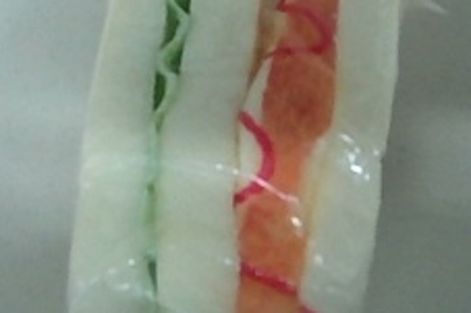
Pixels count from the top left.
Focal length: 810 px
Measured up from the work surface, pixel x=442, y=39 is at 0.0 inches.
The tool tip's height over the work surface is 1.2 inches.
